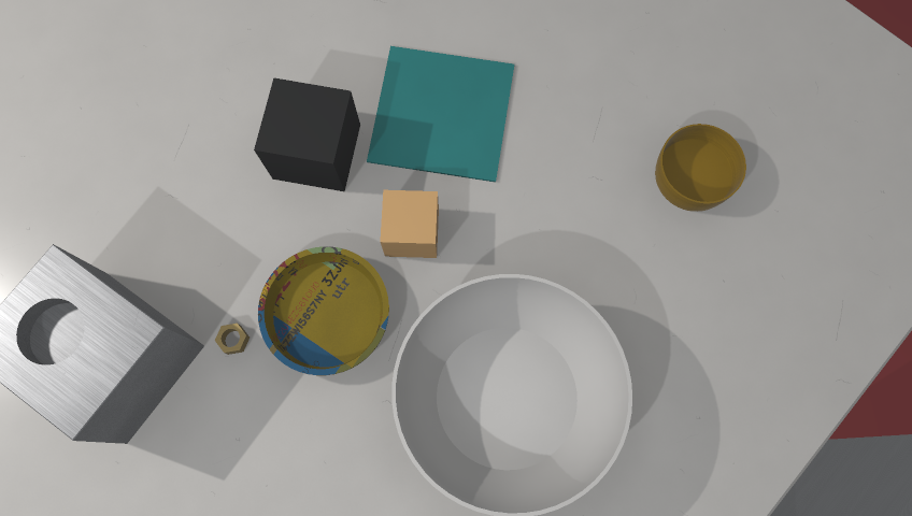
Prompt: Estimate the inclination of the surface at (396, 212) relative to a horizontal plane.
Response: 0 degrees

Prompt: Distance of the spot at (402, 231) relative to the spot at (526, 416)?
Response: 12.7 centimeters

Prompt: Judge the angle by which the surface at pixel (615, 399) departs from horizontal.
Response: 68 degrees

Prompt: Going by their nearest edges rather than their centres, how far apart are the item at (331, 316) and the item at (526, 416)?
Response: 2.4 centimeters

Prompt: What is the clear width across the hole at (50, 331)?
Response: 3.4 centimeters

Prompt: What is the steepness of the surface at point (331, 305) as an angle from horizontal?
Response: 0 degrees

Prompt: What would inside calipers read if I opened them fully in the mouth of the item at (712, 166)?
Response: 4.9 centimeters

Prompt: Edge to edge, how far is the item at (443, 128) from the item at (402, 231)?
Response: 2.3 centimeters

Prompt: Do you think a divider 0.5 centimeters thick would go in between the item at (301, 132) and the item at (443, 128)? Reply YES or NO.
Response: YES

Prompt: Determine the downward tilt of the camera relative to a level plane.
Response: 75 degrees

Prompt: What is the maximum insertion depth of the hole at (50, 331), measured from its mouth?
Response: 1.3 centimeters

